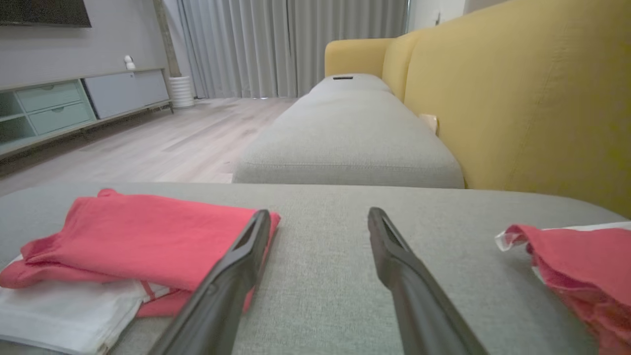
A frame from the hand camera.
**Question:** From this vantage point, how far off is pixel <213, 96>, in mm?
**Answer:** It's roughly 3729 mm from the lens.

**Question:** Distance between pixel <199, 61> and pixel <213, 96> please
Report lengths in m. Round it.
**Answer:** I'd say 0.50 m.

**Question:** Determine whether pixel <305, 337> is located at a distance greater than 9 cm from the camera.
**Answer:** Yes

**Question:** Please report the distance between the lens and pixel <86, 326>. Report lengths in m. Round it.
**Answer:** 0.17 m from the camera.

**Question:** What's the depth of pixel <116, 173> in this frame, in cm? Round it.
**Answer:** The camera is 138 cm from pixel <116, 173>.

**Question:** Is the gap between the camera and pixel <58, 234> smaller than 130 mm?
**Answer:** No

